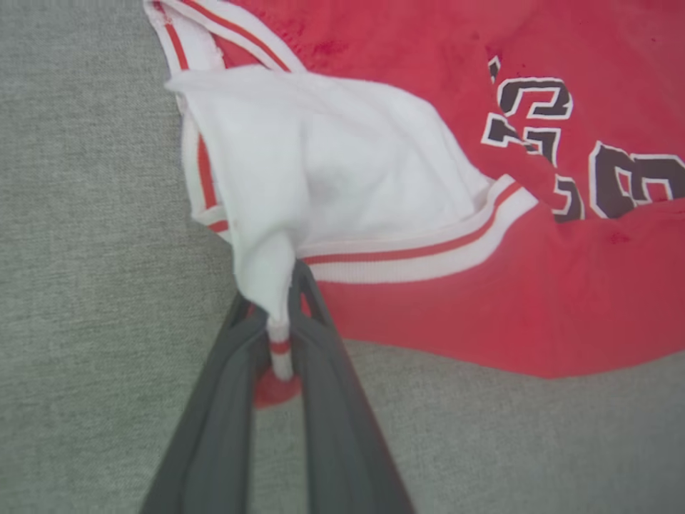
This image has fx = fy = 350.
Question: Can you tell how much farther the camera is from the spot at pixel (464,489) than from the spot at pixel (196,363)?
Answer: about 3.1 cm

Question: quick q: the spot at pixel (600,204) farther from cam than the spot at pixel (653,103)? (Y/N)
Answer: N

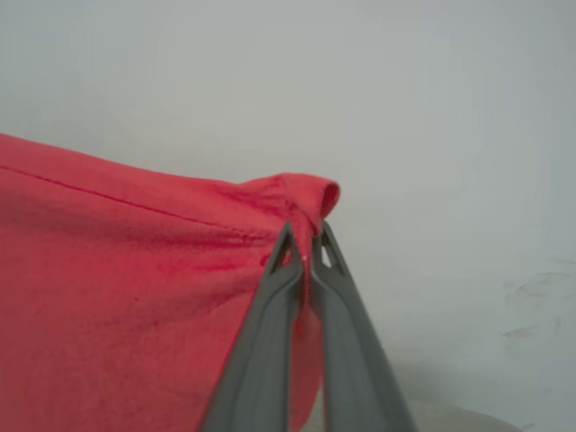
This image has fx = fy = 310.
Question: Can you tell how much farther the camera is from the spot at pixel (430,365) than from the spot at pixel (162,145)?
Answer: about 13.5 cm

Question: quick q: the spot at pixel (391,253) farther from cam than the spot at pixel (143,27)? (Y/N)
Answer: Y

